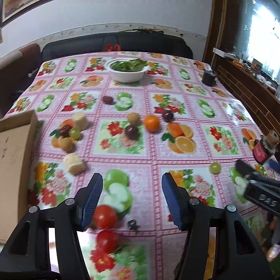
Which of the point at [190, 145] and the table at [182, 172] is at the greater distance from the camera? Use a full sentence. Comparing the point at [190, 145] with the table at [182, 172], the object at greater depth is the point at [190, 145].
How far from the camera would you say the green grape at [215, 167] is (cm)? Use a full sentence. Along the camera's viewing axis, the green grape at [215, 167] is 21.6cm out.
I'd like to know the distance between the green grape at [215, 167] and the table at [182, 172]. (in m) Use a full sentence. As the crow flies, the green grape at [215, 167] to the table at [182, 172] is 0.068m.
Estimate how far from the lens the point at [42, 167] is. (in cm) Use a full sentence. The range from the camera to the point at [42, 167] is 19.8cm.
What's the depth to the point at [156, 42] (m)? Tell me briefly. The point at [156, 42] appears at a camera distance of 1.208m.
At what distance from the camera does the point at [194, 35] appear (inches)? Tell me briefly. The point at [194, 35] appears at a camera distance of 48.9in.
